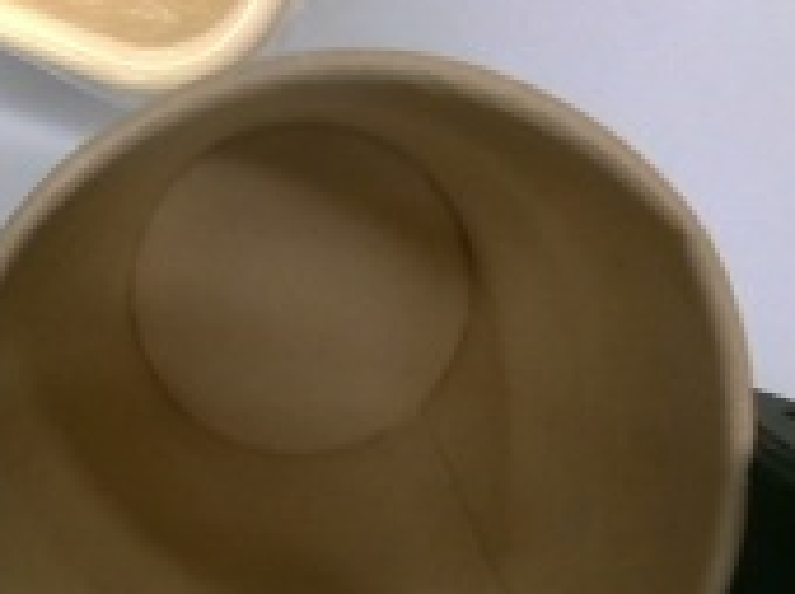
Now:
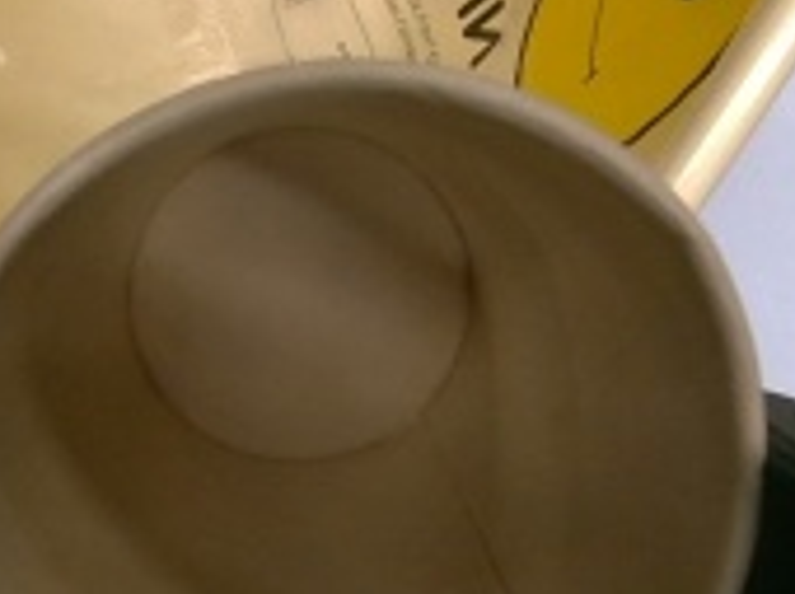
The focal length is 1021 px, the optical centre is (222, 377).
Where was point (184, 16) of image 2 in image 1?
out of view
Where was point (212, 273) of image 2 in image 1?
moved
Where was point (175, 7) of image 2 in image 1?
out of view
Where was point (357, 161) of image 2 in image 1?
moved
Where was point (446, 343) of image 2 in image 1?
moved
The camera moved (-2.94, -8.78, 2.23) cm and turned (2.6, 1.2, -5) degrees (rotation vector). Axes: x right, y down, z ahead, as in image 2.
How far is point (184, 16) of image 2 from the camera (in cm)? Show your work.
Same point in image 1: out of view, so can't triangulate
Depth by eye ~ 28.2 cm
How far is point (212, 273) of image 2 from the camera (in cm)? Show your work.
Same point in image 1: it moved, so can't triangulate
Depth by eye ~ 15.2 cm
